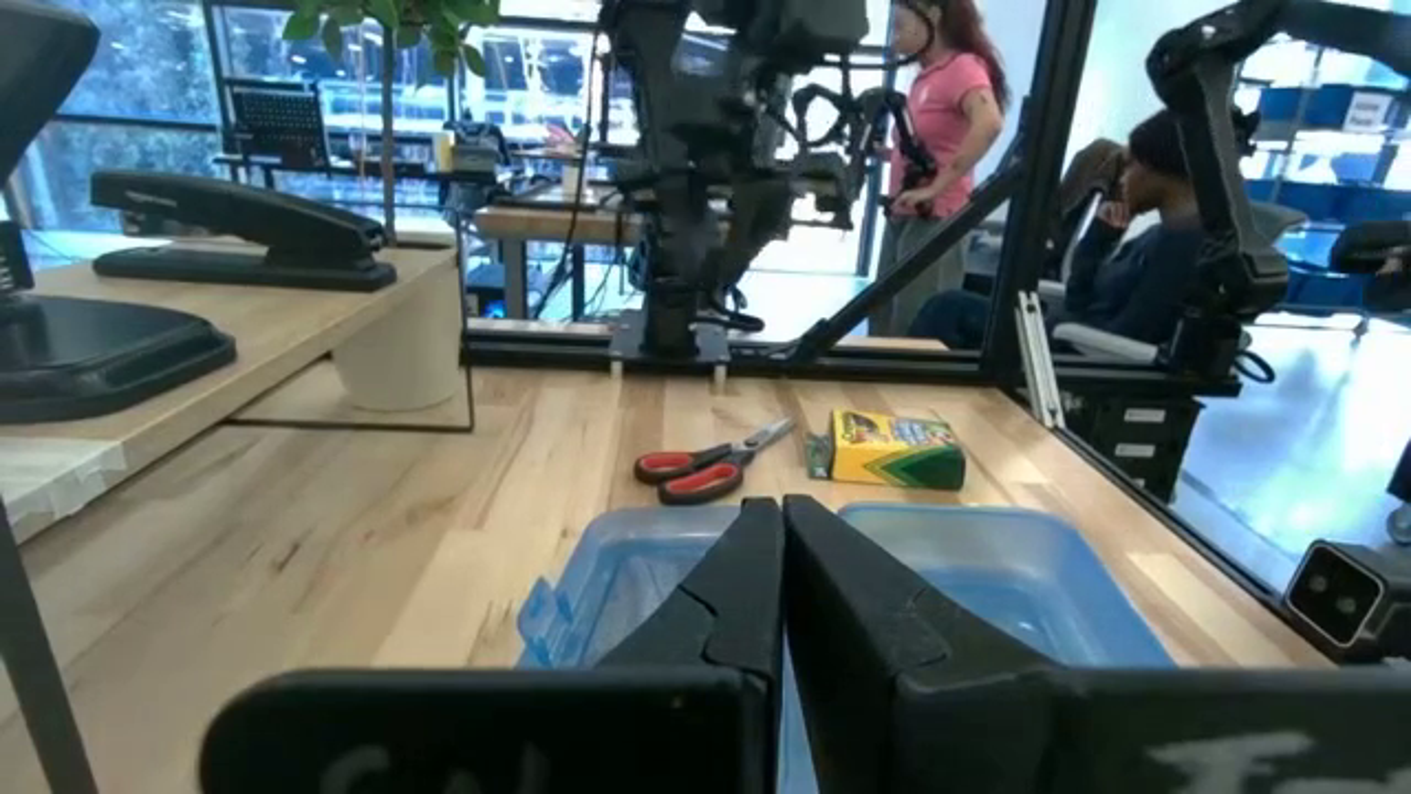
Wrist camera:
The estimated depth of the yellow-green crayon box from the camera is 54.4 centimeters.
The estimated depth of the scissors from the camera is 51.9 centimeters.
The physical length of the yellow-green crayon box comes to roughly 12.1 centimeters.
